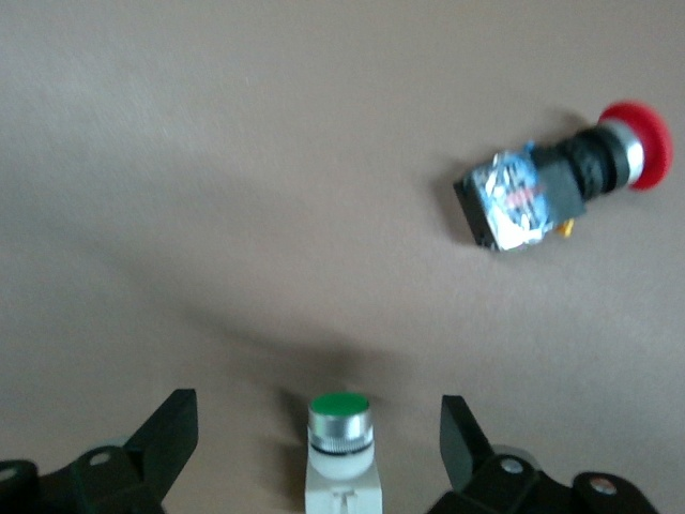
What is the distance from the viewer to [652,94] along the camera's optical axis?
188 millimetres

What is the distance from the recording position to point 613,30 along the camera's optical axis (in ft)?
0.61

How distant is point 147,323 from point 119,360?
2.1 cm

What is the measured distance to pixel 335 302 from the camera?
186 millimetres

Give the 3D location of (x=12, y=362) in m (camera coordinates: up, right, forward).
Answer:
(-0.044, -0.147, 0.181)

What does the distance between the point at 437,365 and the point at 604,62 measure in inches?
6.18

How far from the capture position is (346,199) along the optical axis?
0.18 meters

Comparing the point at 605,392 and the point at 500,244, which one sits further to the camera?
the point at 605,392

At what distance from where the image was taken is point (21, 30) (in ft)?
0.57

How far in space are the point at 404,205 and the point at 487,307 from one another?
0.199ft

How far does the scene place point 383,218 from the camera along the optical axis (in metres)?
0.18

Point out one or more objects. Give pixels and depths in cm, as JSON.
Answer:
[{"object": "upright green-capped button", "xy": [339, 446], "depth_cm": 16.0}, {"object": "red-capped button", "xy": [562, 196], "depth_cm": 16.5}]

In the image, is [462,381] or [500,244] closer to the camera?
[500,244]

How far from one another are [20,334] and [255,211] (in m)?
0.12

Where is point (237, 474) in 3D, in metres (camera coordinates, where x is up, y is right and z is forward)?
(-0.098, -0.050, 0.189)

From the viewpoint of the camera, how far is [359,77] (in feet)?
0.59

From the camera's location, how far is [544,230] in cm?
16.6
